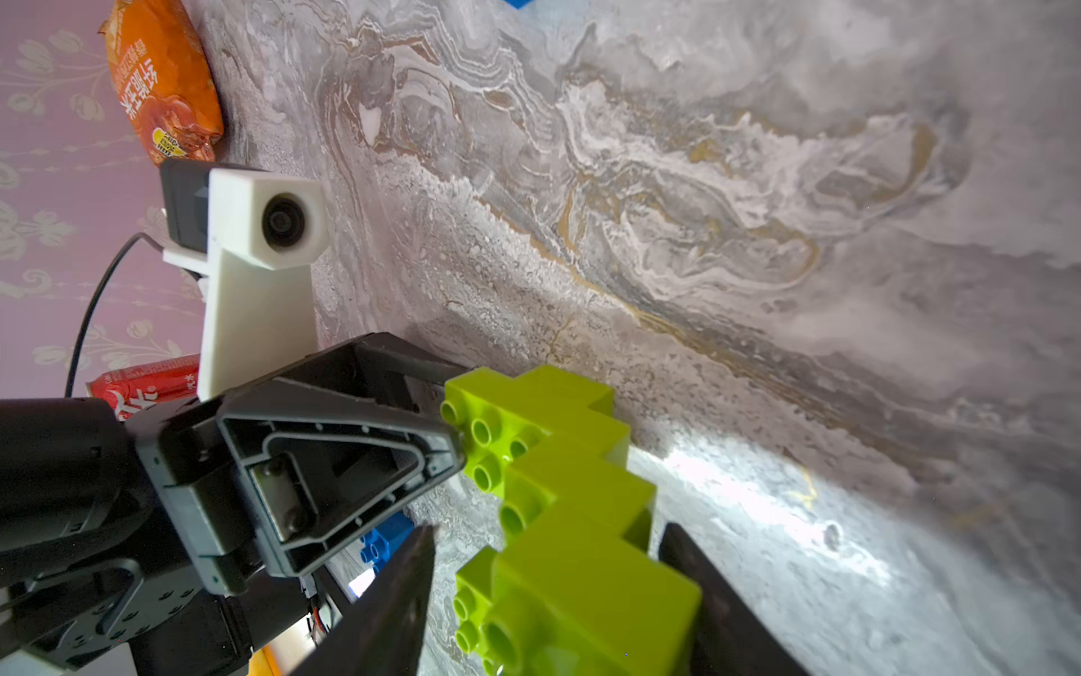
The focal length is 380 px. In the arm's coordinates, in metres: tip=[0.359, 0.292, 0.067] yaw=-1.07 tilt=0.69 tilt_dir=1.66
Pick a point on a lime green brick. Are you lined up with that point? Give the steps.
Lime green brick: at (553, 475)
Going straight down, the gripper lands at: (635, 455)
Offset right in the picture ≈ 0.000 m
Offset up in the picture ≈ 0.017 m (measured in the arm's xy plane; from this camera angle, the point appears below the landing spot)
Picture right, in the arm's axes = (cos(yaw), sin(yaw)) = (cos(-1.07), sin(-1.07)) = (0.480, -0.877)
Picture up, in the arm's axes = (-sin(yaw), cos(yaw)) = (0.877, 0.480)
Move = offset right × picture right + offset up × picture up = 0.000 × (0.480, -0.877) + 0.017 × (0.877, 0.480) = (0.015, 0.008) m
New position = tip + move = (0.359, 0.292) + (0.015, 0.008) = (0.374, 0.300) m
Distance to move = √(0.015² + 0.008²) = 0.017 m
Lined up (within 0.02 m)? 0.017 < 0.02, so yes
